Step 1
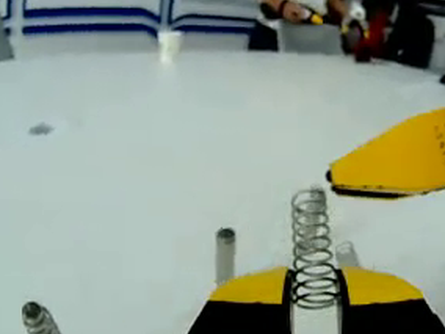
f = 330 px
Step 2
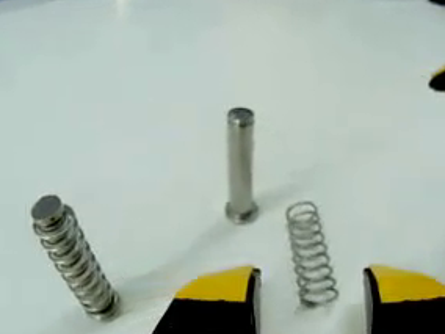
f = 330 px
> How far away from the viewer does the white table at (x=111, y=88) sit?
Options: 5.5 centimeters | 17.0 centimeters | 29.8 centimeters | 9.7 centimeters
29.8 centimeters
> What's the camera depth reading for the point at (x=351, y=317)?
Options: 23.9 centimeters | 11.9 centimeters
11.9 centimeters
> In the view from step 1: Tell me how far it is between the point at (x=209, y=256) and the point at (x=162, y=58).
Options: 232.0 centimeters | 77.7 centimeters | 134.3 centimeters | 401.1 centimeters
77.7 centimeters
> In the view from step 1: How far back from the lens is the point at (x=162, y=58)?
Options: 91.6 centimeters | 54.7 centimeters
91.6 centimeters
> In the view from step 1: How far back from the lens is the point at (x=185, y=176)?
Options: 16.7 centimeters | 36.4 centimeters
36.4 centimeters
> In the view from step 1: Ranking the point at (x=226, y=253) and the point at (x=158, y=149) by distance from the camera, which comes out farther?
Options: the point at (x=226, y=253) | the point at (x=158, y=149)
the point at (x=158, y=149)
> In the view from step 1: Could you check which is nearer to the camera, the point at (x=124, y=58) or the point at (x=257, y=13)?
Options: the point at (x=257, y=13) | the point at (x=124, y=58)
the point at (x=124, y=58)
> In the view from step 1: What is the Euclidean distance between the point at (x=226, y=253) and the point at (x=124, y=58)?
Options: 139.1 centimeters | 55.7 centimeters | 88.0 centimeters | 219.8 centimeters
88.0 centimeters
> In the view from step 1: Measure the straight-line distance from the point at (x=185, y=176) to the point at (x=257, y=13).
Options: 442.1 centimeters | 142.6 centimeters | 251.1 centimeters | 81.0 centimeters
251.1 centimeters
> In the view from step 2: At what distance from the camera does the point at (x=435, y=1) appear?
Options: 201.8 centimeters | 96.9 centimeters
96.9 centimeters
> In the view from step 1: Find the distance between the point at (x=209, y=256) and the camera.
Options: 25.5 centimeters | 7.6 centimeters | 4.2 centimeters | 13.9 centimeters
25.5 centimeters
